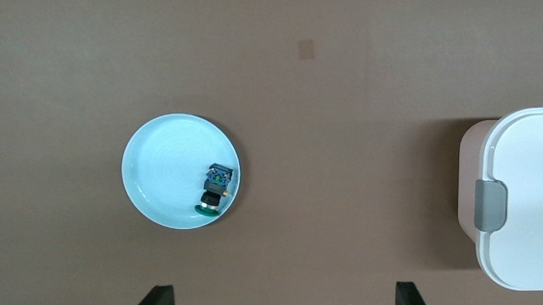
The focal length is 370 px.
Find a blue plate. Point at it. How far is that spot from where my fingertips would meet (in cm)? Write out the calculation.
Where the fingertips would meet: at (287, 290), depth ≈ 16.4 cm
Blue plate: at (171, 150), depth ≈ 59.4 cm
Ahead = object depth − fingertip depth = 59.4 − 16.4 = 43.0 cm
Right of the fingertips ≈ -21.2 cm
Down from the fingertips ≈ -6.1 cm
Straight-line distance = √(ahead² + right² + down²) = √(43.0² + (-21.2)² + (-6.1)²) = 48.3 cm
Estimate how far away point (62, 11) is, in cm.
56.5
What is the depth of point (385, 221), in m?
0.61
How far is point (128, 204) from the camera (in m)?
0.61
